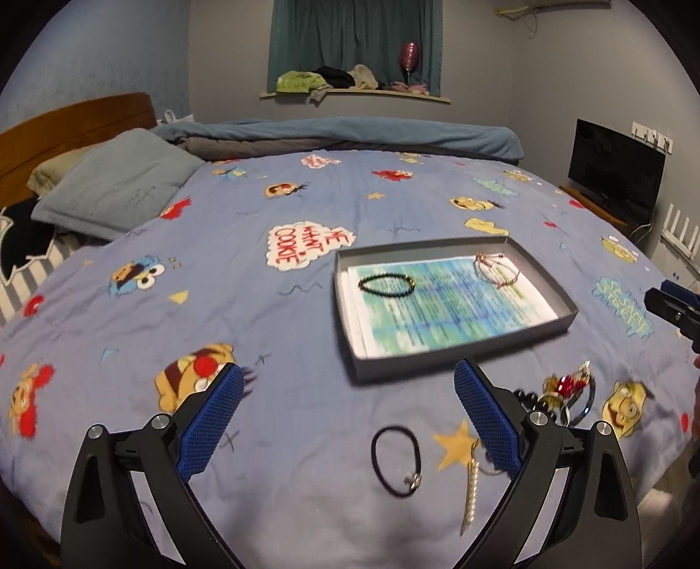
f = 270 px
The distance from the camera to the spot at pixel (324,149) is 106.1 centimeters.
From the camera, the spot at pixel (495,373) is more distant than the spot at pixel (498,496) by 9.1 centimeters.
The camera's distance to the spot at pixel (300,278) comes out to 37.1 centimeters.
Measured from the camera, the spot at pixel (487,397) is 7.9 centimeters away.
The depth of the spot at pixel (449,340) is 28.1 centimeters.
